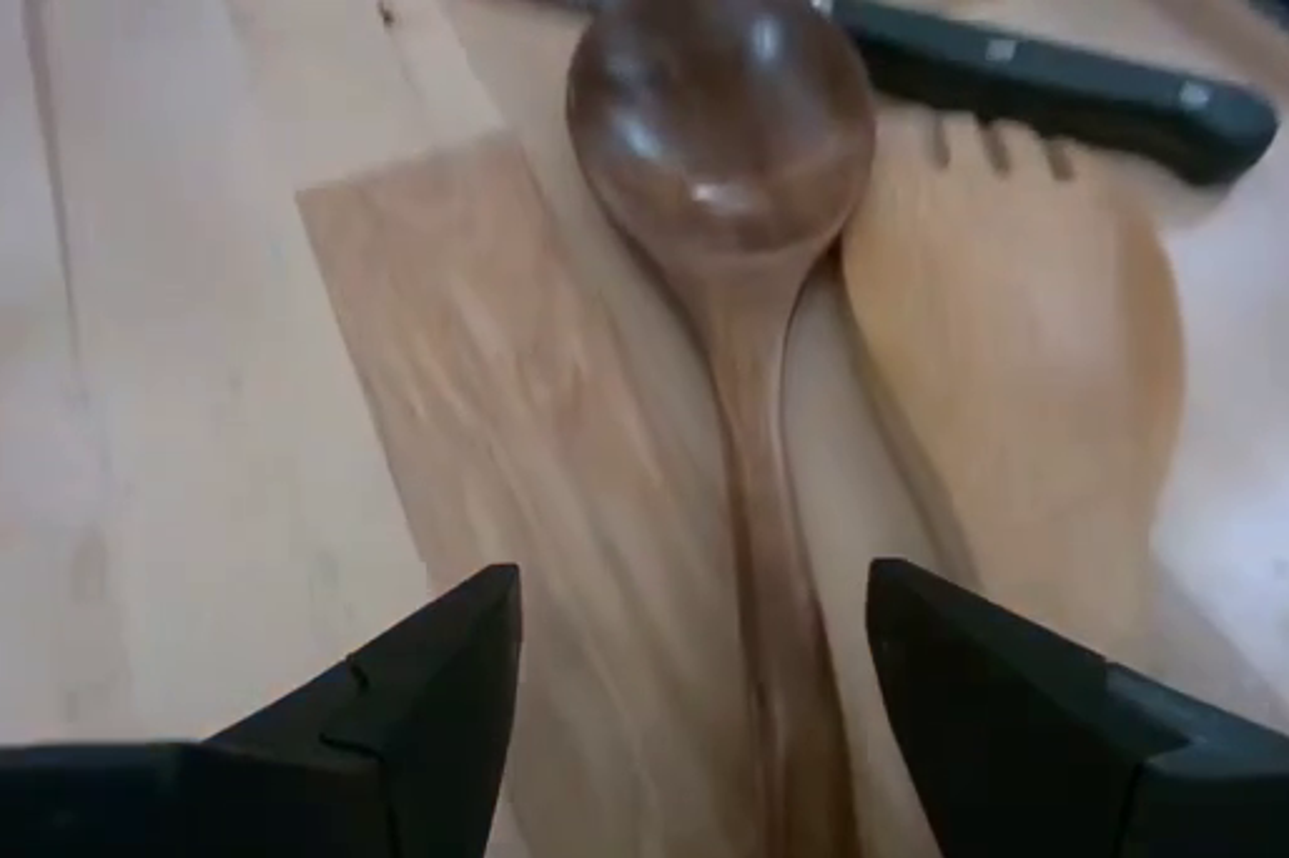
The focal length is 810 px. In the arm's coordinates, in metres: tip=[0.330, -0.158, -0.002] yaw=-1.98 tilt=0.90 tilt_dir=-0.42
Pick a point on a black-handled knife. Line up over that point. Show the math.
Black-handled knife: pixel (1164, 114)
Spot straight below the gripper: (700, 635)
Gap right in the picture ≈ 0.100 m
Gap up in the picture ≈ 0.108 m
Picture right, in the arm's axes = (cos(yaw), sin(yaw)) = (cos(-1.98), sin(-1.98)) = (-0.398, -0.917)
Picture up, in the arm's axes = (-sin(yaw), cos(yaw)) = (0.917, -0.398)
Move = gap right · picture right + gap up · picture up = 0.100 · (-0.398, -0.917) + 0.108 · (0.917, -0.398) = (0.059, -0.135) m
Target = tip + move = (0.330, -0.158) + (0.059, -0.135) = (0.389, -0.293) m
Distance to move = √(0.059² + (-0.135)²) = 0.147 m
Lined up already (within 0.02 m)? 0.147 ≥ 0.02, so no
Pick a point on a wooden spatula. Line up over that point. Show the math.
Wooden spatula: pixel (1009, 274)
Spot straight below the gripper: (700, 635)
Gap right in the picture ≈ 0.060 m
Gap up in the picture ≈ 0.066 m
Picture right, in the arm's axes = (cos(yaw), sin(yaw)) = (cos(-1.98), sin(-1.98)) = (-0.398, -0.917)
Picture up, in the arm's axes = (-sin(yaw), cos(yaw)) = (0.917, -0.398)
Move = gap right · picture right + gap up · picture up = 0.060 · (-0.398, -0.917) + 0.066 · (0.917, -0.398) = (0.037, -0.081) m
Target = tip + move = (0.330, -0.158) + (0.037, -0.081) = (0.367, -0.239) m
Distance to move = √(0.037² + (-0.081)²) = 0.089 m
Lined up already (within 0.02 m)? 0.089 ≥ 0.02, so no
